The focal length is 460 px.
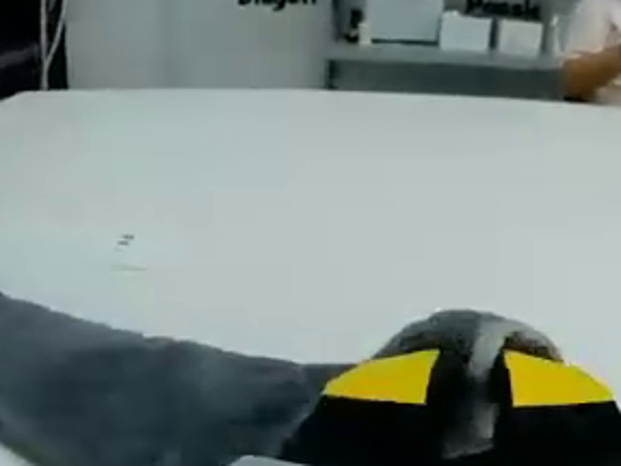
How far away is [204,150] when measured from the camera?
0.590m

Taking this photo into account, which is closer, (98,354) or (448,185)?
(98,354)

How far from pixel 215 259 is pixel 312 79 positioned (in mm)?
2329

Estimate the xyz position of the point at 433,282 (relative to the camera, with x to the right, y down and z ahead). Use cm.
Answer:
(8.7, 3.7, 32.1)

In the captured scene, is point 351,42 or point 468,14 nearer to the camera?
point 351,42

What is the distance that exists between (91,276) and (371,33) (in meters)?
1.964

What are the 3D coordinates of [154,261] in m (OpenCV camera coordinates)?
(-0.128, 0.027, 0.361)

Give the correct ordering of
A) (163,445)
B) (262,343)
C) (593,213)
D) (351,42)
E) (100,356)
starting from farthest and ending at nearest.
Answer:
(351,42), (593,213), (262,343), (100,356), (163,445)

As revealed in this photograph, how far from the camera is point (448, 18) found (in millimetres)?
1846

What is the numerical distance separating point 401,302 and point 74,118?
0.723m

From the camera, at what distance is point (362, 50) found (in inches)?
73.33

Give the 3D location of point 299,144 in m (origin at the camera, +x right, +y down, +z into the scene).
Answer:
(-0.016, -0.115, 0.601)

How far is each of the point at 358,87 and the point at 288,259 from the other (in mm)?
2226

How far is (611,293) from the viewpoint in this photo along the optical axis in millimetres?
282

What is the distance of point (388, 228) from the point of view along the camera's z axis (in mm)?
395

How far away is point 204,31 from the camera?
8.057 ft

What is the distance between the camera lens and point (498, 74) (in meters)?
2.266

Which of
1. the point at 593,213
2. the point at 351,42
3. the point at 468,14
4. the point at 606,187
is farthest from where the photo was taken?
the point at 468,14

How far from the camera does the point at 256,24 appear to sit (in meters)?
2.420

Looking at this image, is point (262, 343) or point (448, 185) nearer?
point (262, 343)

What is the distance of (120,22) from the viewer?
2.377 metres

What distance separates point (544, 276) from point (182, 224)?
310 mm

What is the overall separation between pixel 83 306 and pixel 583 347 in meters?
0.337
